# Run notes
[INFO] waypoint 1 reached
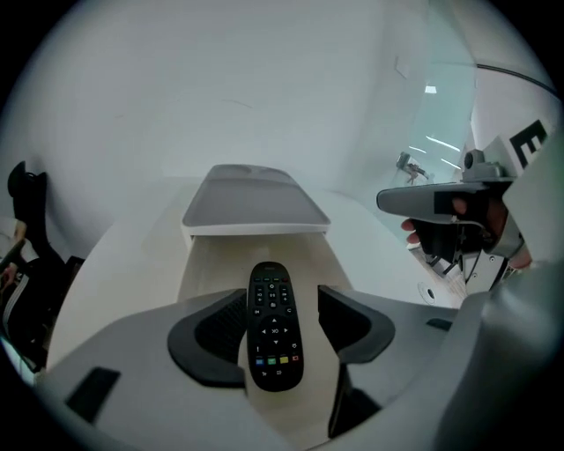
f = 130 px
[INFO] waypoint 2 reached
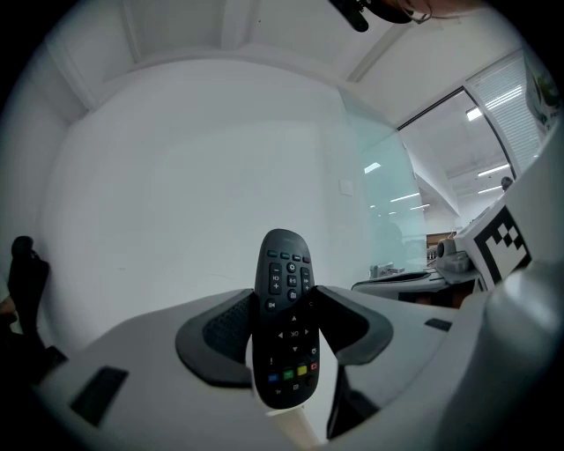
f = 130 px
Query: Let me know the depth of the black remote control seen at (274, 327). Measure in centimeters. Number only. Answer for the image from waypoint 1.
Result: 10.1
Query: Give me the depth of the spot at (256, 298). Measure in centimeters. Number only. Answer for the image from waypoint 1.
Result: 11.5
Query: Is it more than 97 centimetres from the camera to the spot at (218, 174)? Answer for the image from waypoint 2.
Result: no
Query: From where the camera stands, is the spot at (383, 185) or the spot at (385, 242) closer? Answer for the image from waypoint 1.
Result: spot at (385, 242)
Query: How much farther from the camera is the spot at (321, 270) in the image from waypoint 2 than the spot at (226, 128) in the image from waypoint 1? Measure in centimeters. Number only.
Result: 21.4
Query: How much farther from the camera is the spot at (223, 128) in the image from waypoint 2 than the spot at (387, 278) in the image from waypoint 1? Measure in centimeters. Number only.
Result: 25.7
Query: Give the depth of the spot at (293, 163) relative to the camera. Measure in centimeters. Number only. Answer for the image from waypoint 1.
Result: 46.0
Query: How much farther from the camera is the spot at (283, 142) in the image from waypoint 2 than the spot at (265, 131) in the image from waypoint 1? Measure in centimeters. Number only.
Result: 19.9
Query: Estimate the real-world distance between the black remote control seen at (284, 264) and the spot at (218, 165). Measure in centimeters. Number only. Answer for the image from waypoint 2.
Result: 53.5
